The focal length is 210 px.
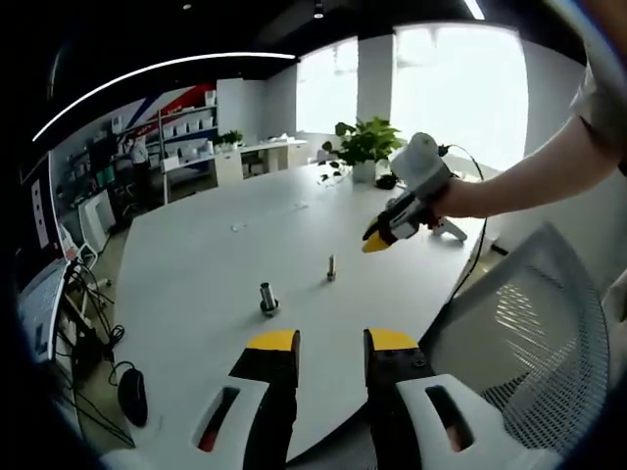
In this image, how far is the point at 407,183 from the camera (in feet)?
0.805

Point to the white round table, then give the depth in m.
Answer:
[196,255], 0.482 m

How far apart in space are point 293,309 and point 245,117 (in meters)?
5.793

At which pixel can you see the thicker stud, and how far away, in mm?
(267, 297), 321 mm

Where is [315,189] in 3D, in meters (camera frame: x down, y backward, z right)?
(-0.228, -0.937, -0.064)

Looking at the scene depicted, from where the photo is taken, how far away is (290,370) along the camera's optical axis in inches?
2.89

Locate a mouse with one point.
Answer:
(132,397)

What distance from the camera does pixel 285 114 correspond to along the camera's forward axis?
418.8cm

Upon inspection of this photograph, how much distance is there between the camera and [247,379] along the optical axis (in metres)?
0.063

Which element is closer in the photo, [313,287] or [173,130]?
[313,287]

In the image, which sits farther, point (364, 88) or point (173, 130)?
point (173, 130)

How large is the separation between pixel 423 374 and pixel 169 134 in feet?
18.352

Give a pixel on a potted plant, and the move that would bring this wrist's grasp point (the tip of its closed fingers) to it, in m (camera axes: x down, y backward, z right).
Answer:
[364, 148], offset (-0.477, -0.780, 0.167)

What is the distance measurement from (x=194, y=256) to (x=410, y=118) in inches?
109.02

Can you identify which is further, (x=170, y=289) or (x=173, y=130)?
(x=173, y=130)

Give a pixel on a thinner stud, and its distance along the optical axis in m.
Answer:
(330, 267), 0.412 m

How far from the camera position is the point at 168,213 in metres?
0.731

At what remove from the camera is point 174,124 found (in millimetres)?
3421

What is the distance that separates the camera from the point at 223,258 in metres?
0.478

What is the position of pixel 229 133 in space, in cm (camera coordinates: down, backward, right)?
(-169.8, -276.0, -161.3)

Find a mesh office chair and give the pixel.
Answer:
(529, 332)

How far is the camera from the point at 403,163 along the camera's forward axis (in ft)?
0.766

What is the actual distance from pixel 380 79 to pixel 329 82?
4.581 feet
